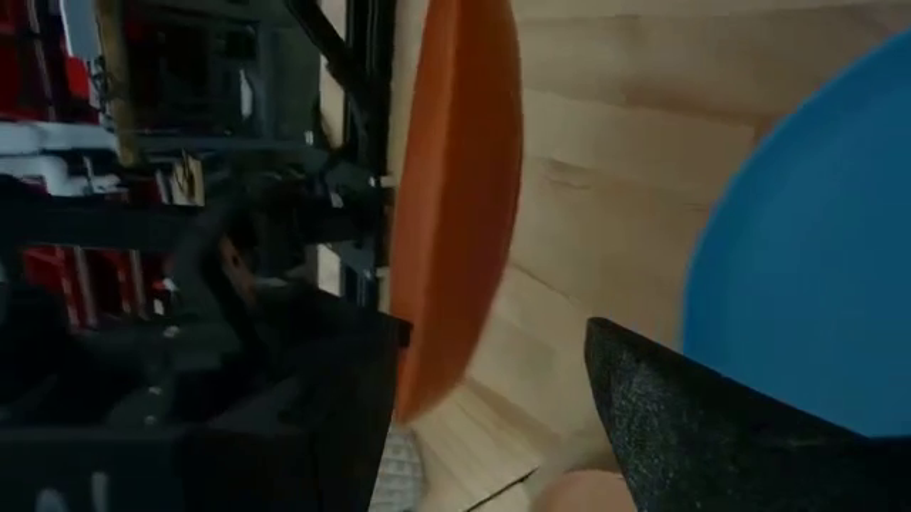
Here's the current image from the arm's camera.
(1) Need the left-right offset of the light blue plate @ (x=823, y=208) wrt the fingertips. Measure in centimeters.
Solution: 10.3 cm right
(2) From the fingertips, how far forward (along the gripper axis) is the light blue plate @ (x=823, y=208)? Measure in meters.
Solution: 0.043 m
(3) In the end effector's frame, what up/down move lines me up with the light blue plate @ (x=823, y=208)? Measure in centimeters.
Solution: 2.2 cm up
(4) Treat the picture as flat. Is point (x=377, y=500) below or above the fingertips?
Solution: below
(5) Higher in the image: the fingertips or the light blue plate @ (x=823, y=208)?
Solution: the light blue plate @ (x=823, y=208)
